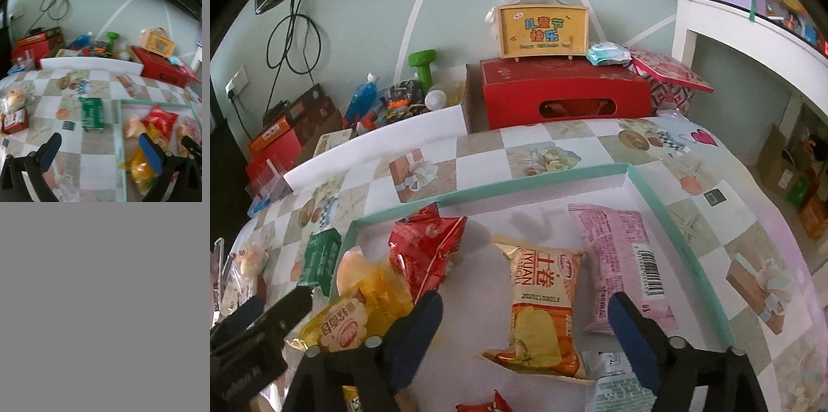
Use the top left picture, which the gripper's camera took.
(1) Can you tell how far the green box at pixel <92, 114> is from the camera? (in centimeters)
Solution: 17.5 cm.
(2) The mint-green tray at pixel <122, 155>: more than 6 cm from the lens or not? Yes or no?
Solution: Yes.
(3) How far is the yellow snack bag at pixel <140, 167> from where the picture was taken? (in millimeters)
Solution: 95 mm.
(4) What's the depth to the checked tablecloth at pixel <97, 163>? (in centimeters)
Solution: 13.9 cm.
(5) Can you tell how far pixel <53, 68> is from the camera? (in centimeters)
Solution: 32.9 cm.
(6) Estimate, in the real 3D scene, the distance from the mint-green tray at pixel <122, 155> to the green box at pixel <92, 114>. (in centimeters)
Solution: 9.0 cm.
